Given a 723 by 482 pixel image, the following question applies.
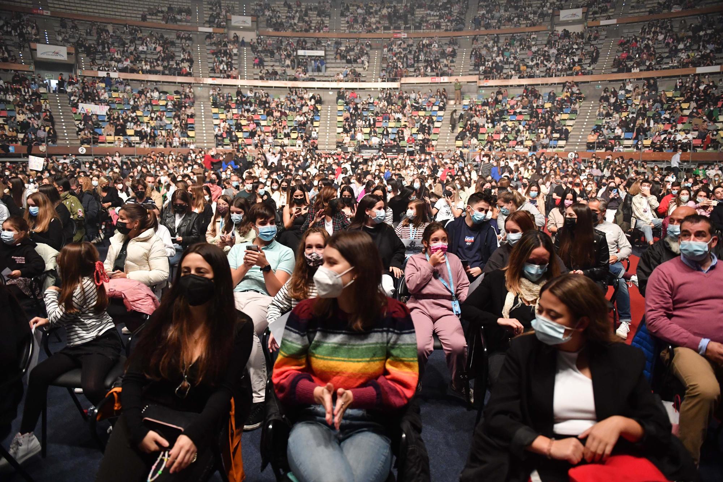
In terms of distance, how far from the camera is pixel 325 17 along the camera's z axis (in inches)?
1264

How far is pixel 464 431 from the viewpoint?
11.1ft

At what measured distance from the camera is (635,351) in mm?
2002

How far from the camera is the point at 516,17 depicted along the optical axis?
29.0m

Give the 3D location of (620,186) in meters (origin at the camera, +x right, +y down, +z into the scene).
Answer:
(7.01, -1.49, 12.73)

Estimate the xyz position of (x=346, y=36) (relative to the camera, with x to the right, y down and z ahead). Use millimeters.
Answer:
(-950, -13276, 30469)

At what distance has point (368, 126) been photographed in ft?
82.8

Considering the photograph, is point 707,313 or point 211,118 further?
point 211,118

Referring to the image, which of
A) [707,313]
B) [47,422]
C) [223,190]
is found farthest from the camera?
[223,190]

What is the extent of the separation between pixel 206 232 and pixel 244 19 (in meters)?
28.5

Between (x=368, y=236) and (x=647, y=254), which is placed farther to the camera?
(x=647, y=254)

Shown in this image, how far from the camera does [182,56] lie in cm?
2794

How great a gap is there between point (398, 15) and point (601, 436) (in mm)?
33984

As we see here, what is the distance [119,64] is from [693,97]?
28030 millimetres

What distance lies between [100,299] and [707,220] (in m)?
4.03

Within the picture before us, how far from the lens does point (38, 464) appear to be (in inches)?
114

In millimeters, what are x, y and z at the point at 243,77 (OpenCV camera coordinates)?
(-7044, -9803, 28109)

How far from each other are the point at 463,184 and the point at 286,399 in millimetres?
9795

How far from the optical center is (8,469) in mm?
2764

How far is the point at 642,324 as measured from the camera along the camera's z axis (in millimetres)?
3121

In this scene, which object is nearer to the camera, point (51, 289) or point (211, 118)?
point (51, 289)

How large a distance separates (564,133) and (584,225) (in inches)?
793

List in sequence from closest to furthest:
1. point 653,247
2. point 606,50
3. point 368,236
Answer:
point 368,236
point 653,247
point 606,50
